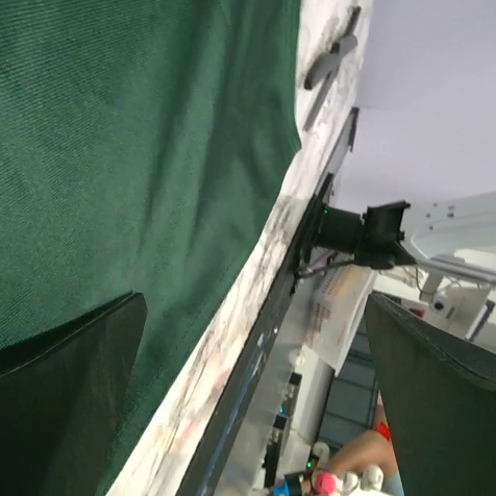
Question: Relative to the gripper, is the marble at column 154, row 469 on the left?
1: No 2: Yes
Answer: 2

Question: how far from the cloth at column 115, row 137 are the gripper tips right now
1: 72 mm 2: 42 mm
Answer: 1

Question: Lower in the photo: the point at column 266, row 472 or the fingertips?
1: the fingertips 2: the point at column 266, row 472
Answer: 2

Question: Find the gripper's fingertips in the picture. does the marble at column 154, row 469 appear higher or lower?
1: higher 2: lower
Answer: 2

